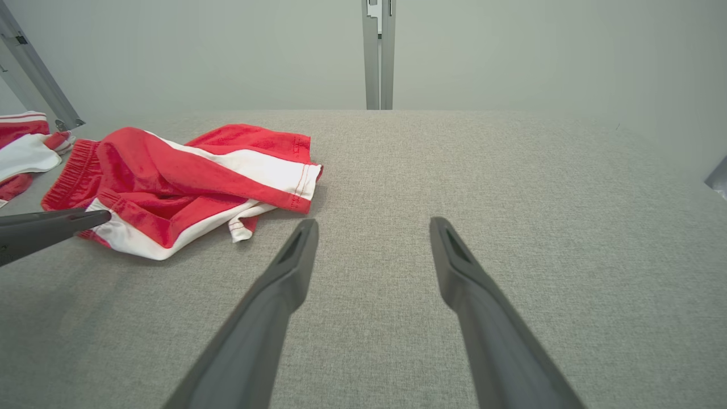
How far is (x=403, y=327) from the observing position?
0.687ft

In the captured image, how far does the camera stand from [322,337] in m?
0.208

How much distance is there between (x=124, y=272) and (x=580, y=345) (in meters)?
0.382

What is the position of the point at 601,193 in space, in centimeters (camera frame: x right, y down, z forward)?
(26.3, -1.1, 30.2)

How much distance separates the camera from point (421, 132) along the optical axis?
0.412 metres

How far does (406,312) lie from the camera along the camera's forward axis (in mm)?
216

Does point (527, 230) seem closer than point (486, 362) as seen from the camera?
No

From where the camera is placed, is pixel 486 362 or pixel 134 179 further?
pixel 134 179

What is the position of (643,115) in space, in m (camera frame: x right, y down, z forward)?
(0.749, -0.235, 0.719)

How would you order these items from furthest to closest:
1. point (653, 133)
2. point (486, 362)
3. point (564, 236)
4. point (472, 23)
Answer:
1. point (653, 133)
2. point (472, 23)
3. point (564, 236)
4. point (486, 362)

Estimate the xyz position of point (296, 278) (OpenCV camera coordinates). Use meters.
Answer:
(-0.020, 0.022, 0.082)

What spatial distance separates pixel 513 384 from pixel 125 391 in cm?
26.5

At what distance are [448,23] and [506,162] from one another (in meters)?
0.476

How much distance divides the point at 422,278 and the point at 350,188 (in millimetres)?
130

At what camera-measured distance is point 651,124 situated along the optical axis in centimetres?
72.9

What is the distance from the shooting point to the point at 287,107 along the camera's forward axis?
0.813m

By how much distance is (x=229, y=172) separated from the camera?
0.876 ft

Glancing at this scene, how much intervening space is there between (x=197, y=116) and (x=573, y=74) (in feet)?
2.818

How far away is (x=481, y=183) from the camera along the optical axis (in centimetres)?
31.5

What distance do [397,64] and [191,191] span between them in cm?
62.2

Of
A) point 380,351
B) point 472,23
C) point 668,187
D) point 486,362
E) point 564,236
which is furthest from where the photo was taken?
point 472,23

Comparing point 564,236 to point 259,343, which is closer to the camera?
point 259,343

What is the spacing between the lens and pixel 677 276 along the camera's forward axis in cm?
22.7
